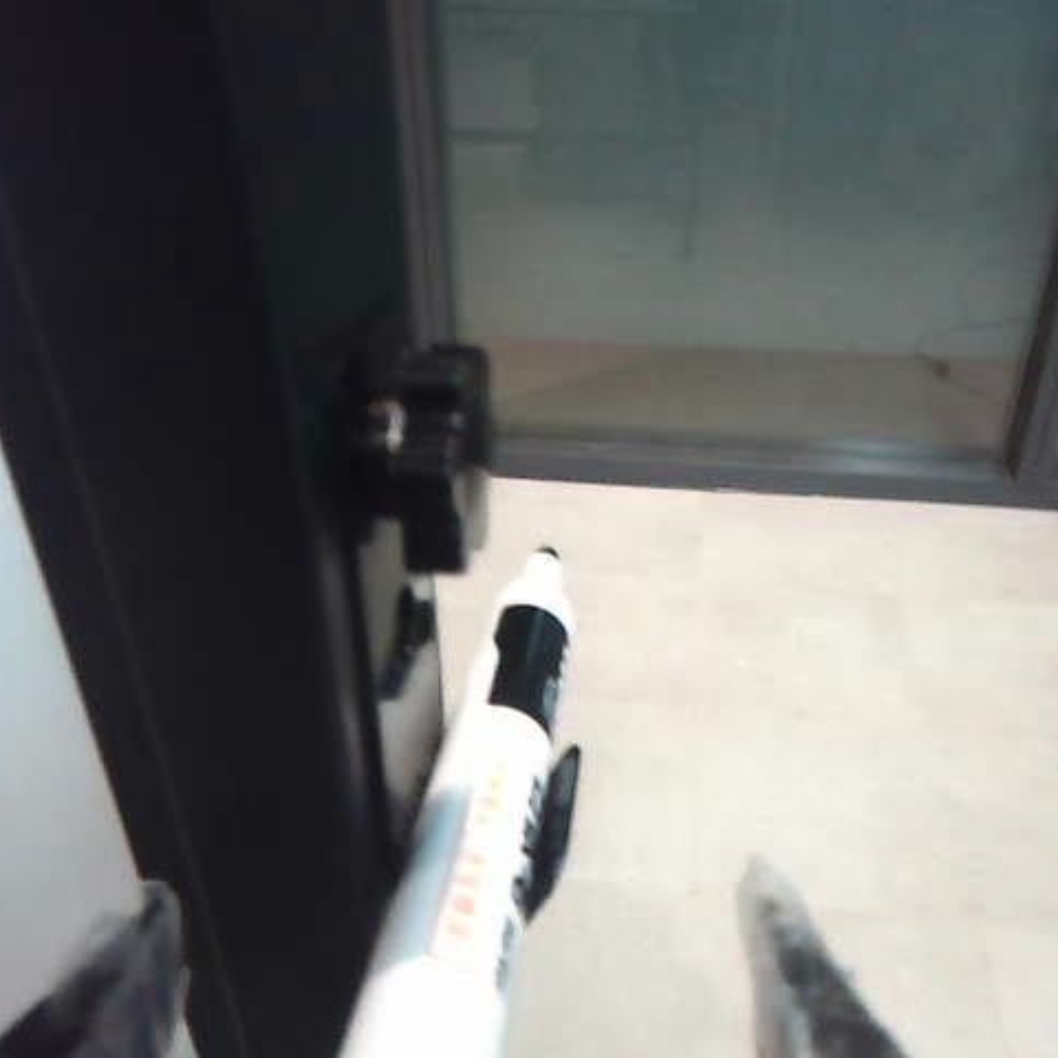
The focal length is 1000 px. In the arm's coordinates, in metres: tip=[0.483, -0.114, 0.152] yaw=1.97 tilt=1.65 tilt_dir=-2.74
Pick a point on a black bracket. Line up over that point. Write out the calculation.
Black bracket: at (424, 452)
Going straight down, the gripper lands at: (464, 956)
Gap right in the picture ≈ -0.005 m
Gap up in the picture ≈ 0.015 m
Picture right, in the arm's axes = (cos(yaw), sin(yaw)) = (cos(1.97), sin(1.97)) = (-0.389, 0.921)
Picture up, in the arm's axes = (-sin(yaw), cos(yaw)) = (-0.921, -0.389)
Move = gap right × picture right + gap up × picture up = -0.005 × (-0.389, 0.921) + 0.015 × (-0.921, -0.389) = (-0.012, -0.010) m
Target = tip + move = (0.483, -0.114) + (-0.012, -0.010) = (0.471, -0.124) m
Length of the move = √((-0.012)² + (-0.010)²) = 0.016 m
Lined up before the move (within 0.02 m)? 0.016 < 0.02, so yes
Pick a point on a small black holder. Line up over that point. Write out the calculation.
Small black holder: at (549, 827)
Going straight down, the gripper lands at: (464, 956)
Gap right in the picture ≈ 0.007 m
Gap up in the picture ≈ 0.022 m
Picture right, in the arm's axes = (cos(yaw), sin(yaw)) = (cos(1.97), sin(1.97)) = (-0.389, 0.921)
Picture up, in the arm's axes = (-sin(yaw), cos(yaw)) = (-0.921, -0.389)
Move = gap right × picture right + gap up × picture up = 0.007 × (-0.389, 0.921) + 0.022 × (-0.921, -0.389) = (-0.023, -0.002) m
Target = tip + move = (0.483, -0.114) + (-0.023, -0.002) = (0.460, -0.116) m
Length of the move = √((-0.023)² + (-0.002)²) = 0.023 m
Lined up before the move (within 0.02 m)? 0.023 ≥ 0.02, so no
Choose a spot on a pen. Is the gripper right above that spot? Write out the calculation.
Pen: at (490, 816)
Going straight down, the gripper lands at: (464, 956)
Gap right in the picture ≈ 0.001 m
Gap up in the picture ≈ 0.019 m
Picture right, in the arm's axes = (cos(yaw), sin(yaw)) = (cos(1.97), sin(1.97)) = (-0.389, 0.921)
Picture up, in the arm's axes = (-sin(yaw), cos(yaw)) = (-0.921, -0.389)
Move = gap right × picture right + gap up × picture up = 0.001 × (-0.389, 0.921) + 0.019 × (-0.921, -0.389) = (-0.018, -0.006) m
Target = tip + move = (0.483, -0.114) + (-0.018, -0.006) = (0.465, -0.120) m
Length of the move = √((-0.018)² + (-0.006)²) = 0.019 m
Lined up (within 0.02 m)? 0.019 < 0.02, so yes
